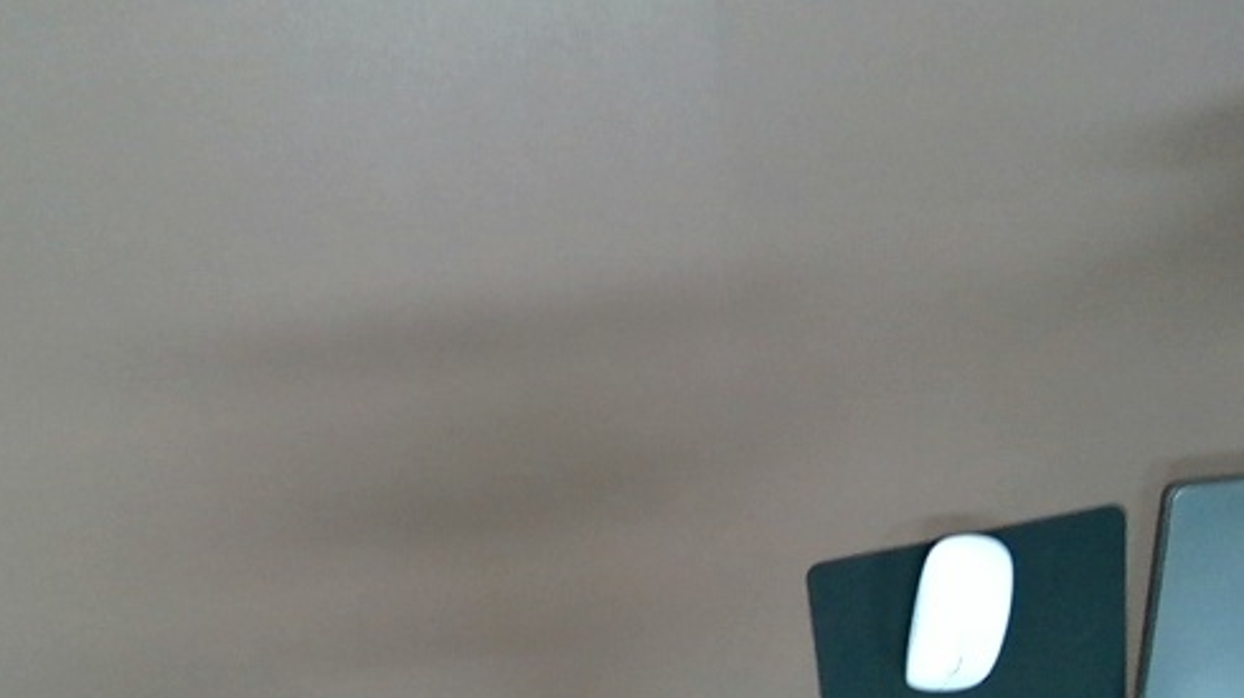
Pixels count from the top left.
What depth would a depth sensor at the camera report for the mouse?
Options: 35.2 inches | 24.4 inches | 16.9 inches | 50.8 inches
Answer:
24.4 inches
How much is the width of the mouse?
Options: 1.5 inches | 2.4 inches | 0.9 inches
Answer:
2.4 inches
